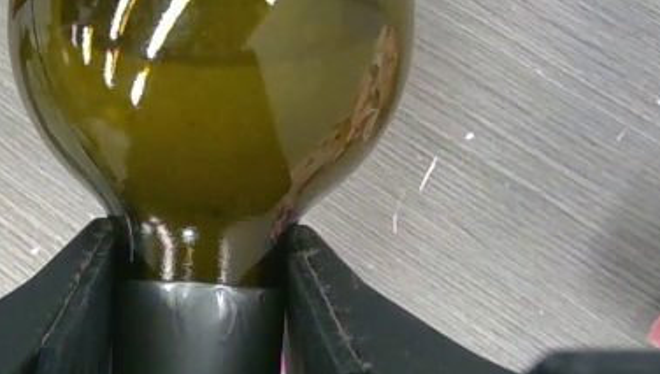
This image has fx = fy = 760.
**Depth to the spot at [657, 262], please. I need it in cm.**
Roughly 34.5 centimetres.

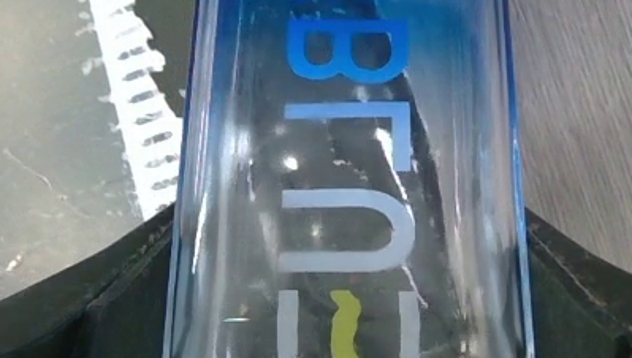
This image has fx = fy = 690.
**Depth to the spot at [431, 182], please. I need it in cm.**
Roughly 11.6 centimetres.

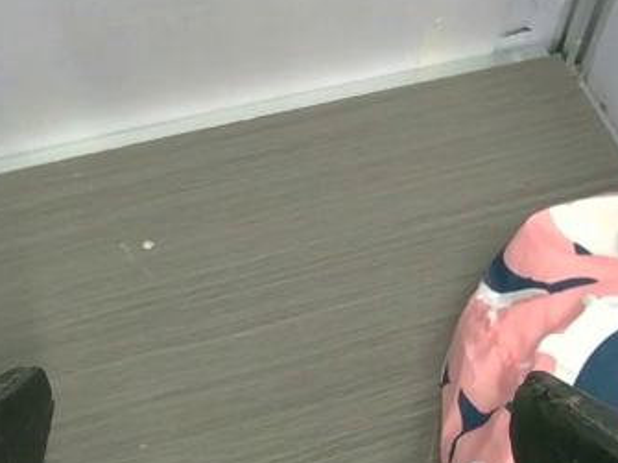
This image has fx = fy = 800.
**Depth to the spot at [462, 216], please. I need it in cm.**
Roughly 62.8 centimetres.

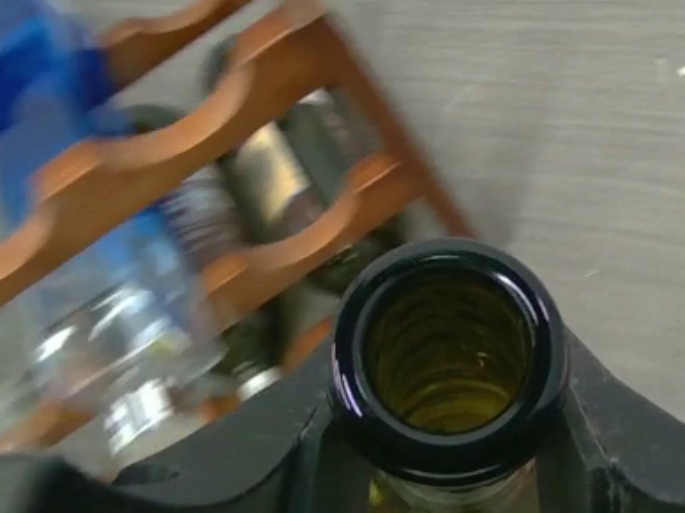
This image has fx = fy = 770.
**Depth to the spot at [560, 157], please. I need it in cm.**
Roughly 51.3 centimetres.

